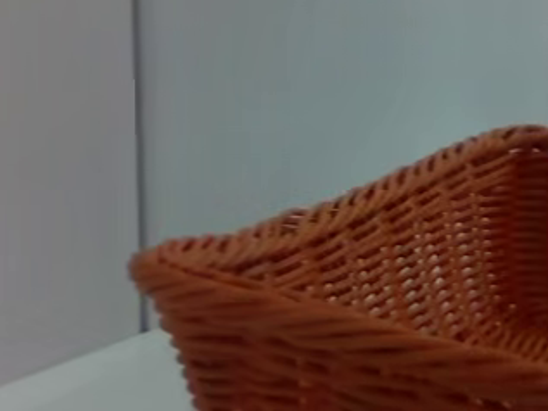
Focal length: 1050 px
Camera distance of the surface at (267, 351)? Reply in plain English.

The range from the camera to the surface at (267, 351) is 28.0 centimetres.

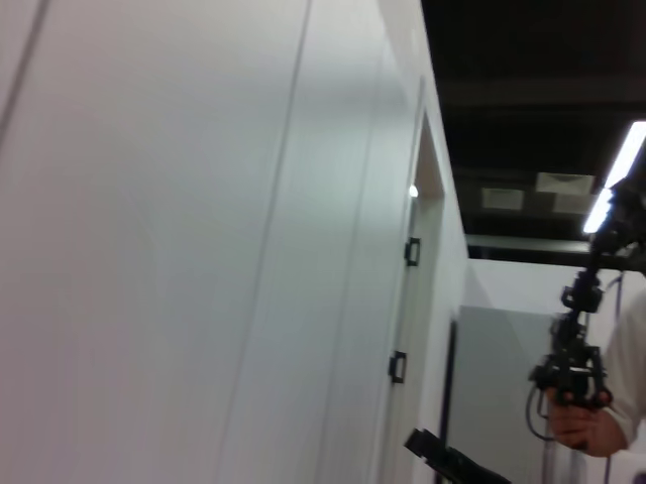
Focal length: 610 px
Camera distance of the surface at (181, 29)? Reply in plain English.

The range from the camera to the surface at (181, 29) is 38.2 centimetres.

